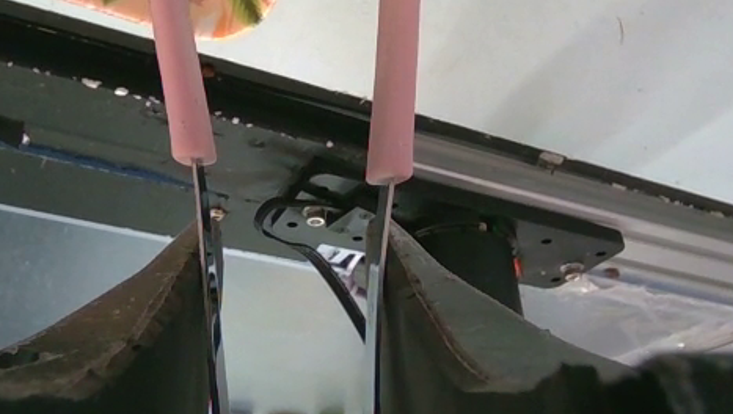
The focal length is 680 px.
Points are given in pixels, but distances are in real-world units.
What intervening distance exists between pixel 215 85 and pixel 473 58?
0.374 ft

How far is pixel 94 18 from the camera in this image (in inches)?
9.78

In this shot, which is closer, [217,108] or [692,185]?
[217,108]

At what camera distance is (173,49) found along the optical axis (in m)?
0.110

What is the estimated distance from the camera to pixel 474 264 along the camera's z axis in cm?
35.7

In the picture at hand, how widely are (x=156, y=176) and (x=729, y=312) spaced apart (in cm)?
42.2

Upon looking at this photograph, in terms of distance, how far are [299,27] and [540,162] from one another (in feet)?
0.568

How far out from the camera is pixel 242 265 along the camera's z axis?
43.3 centimetres

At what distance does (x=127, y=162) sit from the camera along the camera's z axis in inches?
12.97

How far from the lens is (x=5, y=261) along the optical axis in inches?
16.37

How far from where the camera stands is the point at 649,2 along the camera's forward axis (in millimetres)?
260

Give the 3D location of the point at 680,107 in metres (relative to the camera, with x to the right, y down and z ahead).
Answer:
(0.141, -0.046, 0.319)

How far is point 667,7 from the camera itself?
0.862ft

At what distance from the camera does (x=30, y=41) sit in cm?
26.4

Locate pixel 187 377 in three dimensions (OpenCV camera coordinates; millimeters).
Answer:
(-27, 25, 101)

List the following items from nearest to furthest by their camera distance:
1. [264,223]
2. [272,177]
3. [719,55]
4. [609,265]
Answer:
[719,55] < [272,177] < [264,223] < [609,265]

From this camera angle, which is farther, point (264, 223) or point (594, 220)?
point (594, 220)

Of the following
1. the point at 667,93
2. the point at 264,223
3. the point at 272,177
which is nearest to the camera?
the point at 667,93

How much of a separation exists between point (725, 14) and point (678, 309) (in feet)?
0.981

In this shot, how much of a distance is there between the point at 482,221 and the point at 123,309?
0.977ft

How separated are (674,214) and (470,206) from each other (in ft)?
0.426

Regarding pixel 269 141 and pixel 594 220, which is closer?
pixel 269 141

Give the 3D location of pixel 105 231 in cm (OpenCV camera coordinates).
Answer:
(-15.3, 1.4, 38.6)
